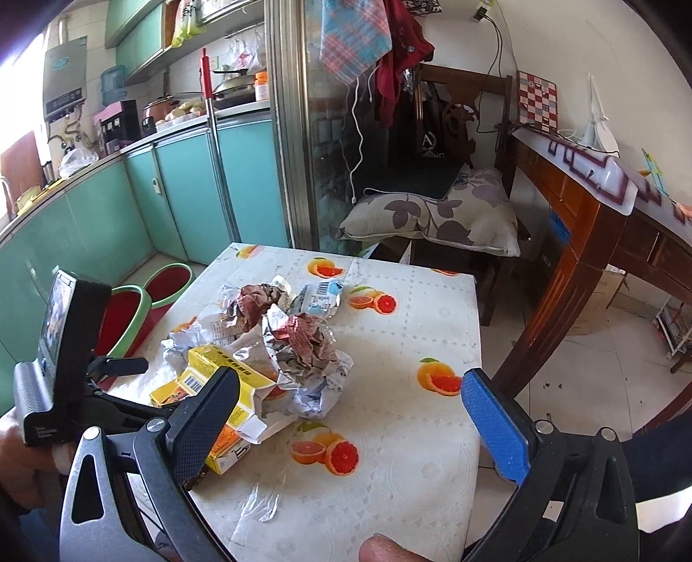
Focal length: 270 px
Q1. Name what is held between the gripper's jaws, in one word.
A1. Nothing

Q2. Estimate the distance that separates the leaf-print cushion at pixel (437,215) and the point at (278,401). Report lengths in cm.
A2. 58.8

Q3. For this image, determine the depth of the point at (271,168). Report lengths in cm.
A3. 77.7

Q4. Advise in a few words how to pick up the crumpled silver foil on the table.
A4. Pinch it gently from above.

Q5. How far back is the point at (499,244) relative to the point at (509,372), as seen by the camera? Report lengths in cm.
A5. 13.6

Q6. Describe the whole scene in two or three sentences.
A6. A small table with a fruit-patterned cover holds a pile of crumpled foil, wrappers and yellow packaging. Behind it are a kitchen with teal cabinets and a wooden chair with a leaf-print cushion. A dark wooden table stands on the right, and the open gripper is in the foreground.

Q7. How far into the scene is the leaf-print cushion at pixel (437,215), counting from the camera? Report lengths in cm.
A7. 65.8

